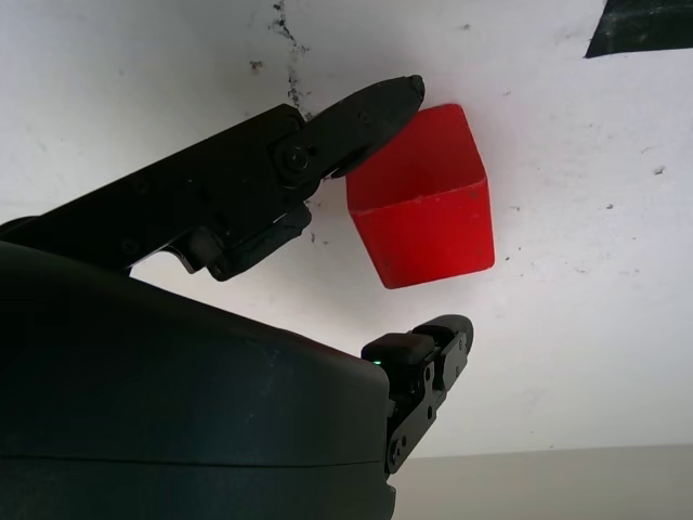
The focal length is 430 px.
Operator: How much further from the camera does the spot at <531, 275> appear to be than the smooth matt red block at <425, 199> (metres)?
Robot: 0.113 meters
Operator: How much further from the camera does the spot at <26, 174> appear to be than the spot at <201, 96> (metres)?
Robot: 0.028 meters
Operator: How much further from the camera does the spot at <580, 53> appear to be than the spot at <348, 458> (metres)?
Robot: 0.060 meters
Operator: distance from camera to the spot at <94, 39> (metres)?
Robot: 0.140 meters
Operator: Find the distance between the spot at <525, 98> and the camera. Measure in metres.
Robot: 0.157 meters
